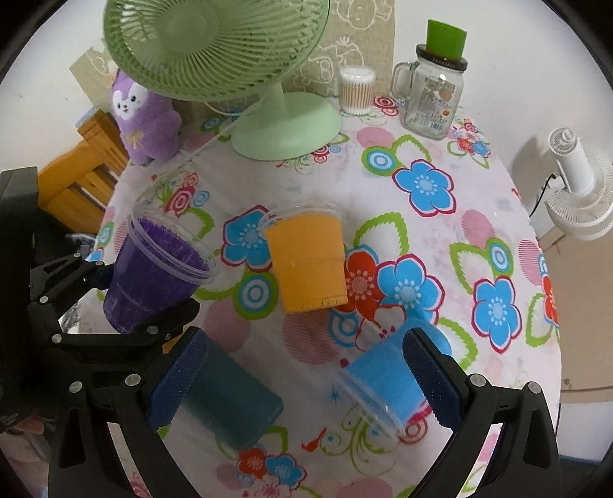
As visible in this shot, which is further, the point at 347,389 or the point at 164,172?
the point at 164,172

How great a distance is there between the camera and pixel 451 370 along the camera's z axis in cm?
7.0

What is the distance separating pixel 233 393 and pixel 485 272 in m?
0.276

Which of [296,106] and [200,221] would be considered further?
[296,106]

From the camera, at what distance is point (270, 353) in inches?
8.22

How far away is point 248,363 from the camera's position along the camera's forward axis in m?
0.207

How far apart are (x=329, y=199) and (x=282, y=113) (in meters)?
0.160

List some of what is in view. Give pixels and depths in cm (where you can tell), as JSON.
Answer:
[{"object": "orange cup", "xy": [307, 264], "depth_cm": 17.6}, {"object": "purple plush toy", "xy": [146, 119], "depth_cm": 26.7}, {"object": "blue cup", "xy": [383, 383], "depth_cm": 12.9}, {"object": "white fan", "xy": [575, 184]}, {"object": "green desk fan", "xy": [268, 96], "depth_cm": 26.4}, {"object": "glass mug jar", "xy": [433, 96]}]

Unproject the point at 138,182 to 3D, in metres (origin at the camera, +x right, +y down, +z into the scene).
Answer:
(-0.305, -0.146, 0.338)

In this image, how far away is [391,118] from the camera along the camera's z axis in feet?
1.042

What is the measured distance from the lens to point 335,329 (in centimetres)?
21.1

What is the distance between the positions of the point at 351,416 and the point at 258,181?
0.289 m

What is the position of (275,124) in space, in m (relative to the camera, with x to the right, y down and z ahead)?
(-0.042, -0.201, 0.301)

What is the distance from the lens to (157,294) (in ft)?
0.414

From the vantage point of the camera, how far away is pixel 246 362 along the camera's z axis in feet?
0.681

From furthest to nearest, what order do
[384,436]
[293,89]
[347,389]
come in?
[293,89], [384,436], [347,389]

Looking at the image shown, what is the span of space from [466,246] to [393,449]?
0.227 metres

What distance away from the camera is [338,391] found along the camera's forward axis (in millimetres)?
188
